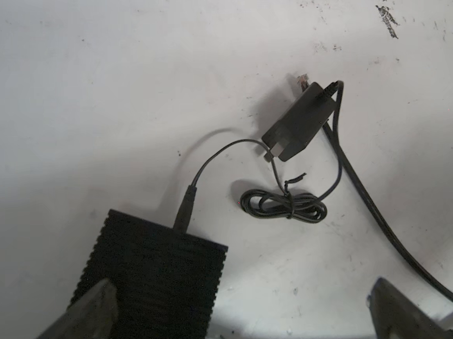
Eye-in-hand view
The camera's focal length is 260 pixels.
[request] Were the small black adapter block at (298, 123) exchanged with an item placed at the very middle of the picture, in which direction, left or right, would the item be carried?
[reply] right
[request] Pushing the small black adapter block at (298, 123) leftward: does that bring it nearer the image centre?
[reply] yes
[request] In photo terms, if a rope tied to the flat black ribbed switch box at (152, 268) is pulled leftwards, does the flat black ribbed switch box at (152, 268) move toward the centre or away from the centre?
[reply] away from the centre
